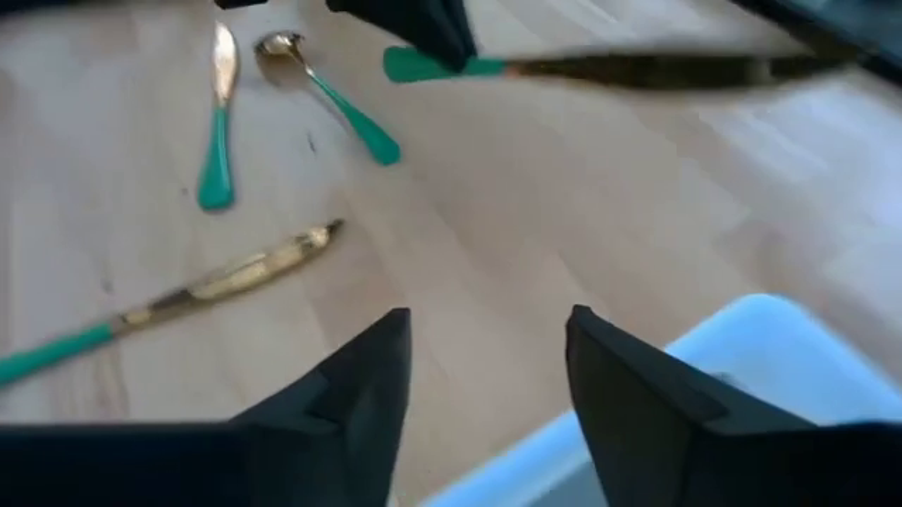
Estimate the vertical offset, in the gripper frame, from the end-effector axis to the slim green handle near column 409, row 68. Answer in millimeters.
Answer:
63 mm up
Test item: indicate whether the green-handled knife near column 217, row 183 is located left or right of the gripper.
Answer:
Left
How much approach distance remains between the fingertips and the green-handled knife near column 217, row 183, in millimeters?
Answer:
196 mm
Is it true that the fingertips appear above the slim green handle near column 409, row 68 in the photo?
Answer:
No
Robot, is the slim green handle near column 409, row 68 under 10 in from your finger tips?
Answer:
Yes
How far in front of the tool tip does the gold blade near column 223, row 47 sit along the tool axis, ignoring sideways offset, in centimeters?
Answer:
33.8 cm
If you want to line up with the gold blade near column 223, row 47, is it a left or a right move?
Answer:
Left
